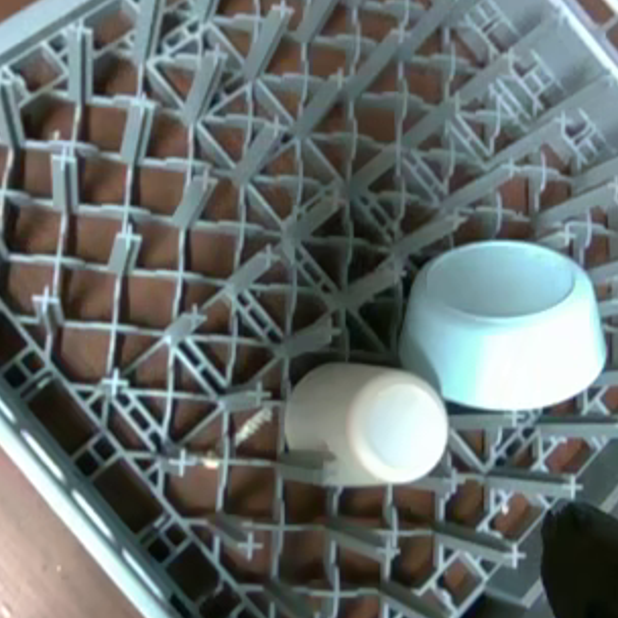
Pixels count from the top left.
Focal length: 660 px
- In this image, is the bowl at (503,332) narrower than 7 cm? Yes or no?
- no
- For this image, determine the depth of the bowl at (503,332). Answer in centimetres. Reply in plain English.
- Along the camera's viewing axis, the bowl at (503,332) is 36.3 cm out.
